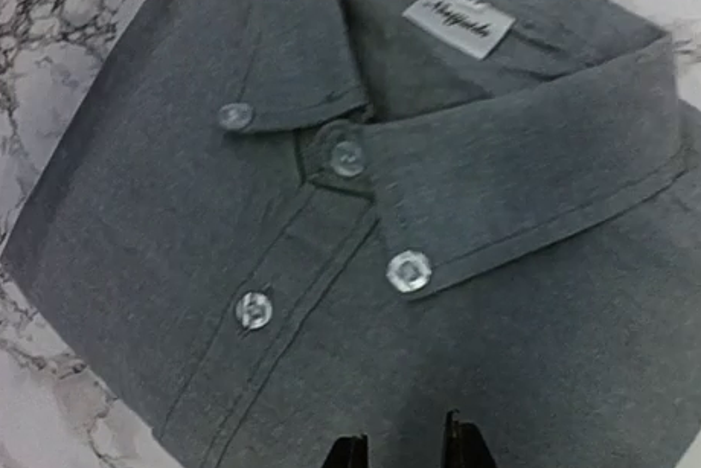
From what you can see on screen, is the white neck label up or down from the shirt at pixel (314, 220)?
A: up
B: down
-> A
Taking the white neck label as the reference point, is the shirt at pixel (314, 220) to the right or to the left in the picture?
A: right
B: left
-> B
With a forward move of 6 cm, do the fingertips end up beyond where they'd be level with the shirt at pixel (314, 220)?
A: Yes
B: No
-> B
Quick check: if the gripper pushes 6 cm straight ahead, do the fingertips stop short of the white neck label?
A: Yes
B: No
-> A
